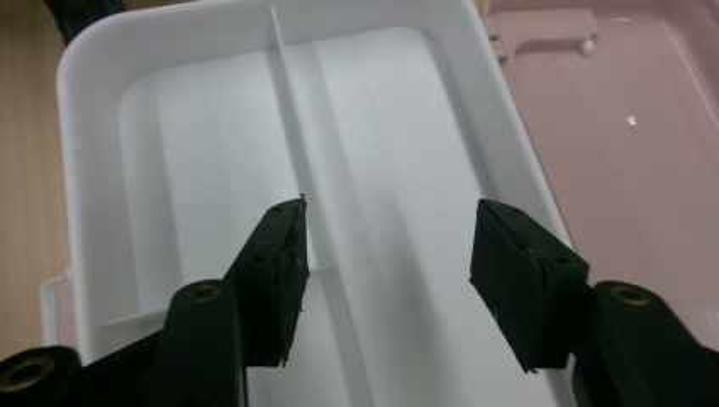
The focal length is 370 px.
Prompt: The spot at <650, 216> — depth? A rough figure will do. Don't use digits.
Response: Twenty centimetres

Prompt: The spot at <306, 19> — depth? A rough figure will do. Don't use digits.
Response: Seventeen centimetres

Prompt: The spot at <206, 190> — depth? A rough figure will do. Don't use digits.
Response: Seventeen centimetres

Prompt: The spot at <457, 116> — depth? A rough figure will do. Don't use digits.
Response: Eighteen centimetres

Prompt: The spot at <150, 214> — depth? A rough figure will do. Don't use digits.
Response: Sixteen centimetres

